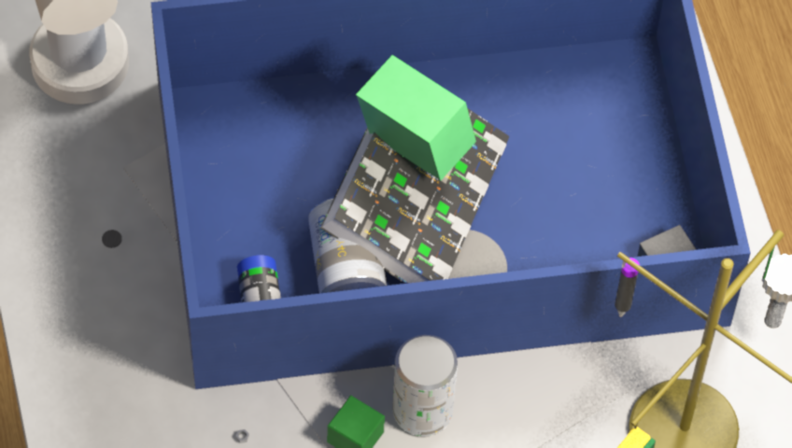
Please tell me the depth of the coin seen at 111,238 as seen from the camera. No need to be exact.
~3.2 m
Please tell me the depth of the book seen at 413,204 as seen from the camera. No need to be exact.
~3.2 m
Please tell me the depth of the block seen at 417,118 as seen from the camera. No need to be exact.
~3.1 m
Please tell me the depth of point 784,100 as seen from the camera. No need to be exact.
~4.4 m
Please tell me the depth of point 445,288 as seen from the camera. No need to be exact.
~3.0 m
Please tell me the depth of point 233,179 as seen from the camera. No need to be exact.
~3.3 m
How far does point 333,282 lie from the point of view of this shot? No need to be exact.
~3.2 m
